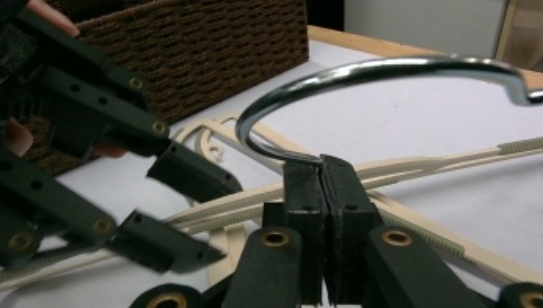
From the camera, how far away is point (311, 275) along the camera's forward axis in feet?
0.260

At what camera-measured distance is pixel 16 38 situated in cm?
11.7

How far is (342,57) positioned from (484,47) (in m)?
1.120

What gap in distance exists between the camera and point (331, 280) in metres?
0.080

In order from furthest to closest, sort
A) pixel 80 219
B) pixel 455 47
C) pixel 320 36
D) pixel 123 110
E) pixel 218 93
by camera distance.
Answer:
pixel 455 47 > pixel 320 36 > pixel 218 93 > pixel 123 110 > pixel 80 219

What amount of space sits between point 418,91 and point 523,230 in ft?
0.640

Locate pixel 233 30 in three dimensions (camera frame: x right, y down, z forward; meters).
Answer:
(-0.043, -0.139, 0.390)

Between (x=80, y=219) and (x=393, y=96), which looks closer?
(x=80, y=219)

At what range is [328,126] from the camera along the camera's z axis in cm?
33.9

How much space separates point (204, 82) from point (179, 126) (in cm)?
5.7

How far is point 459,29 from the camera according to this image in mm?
1304

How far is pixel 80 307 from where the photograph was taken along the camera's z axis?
0.218 metres

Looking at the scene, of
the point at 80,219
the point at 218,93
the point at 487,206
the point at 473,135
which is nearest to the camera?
the point at 80,219

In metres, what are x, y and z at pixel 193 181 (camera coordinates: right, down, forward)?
(-0.038, 0.014, 0.170)

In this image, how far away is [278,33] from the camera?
428 mm

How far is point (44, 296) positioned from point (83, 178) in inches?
5.14

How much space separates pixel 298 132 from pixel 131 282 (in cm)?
19.6

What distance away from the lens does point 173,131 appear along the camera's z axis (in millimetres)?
380

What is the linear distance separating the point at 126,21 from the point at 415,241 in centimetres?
33.4

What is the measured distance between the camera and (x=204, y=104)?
402mm

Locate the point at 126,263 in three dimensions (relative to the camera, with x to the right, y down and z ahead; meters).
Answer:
(-0.102, 0.077, 0.241)

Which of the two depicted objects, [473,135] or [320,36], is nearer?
[473,135]

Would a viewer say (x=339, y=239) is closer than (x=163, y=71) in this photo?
Yes
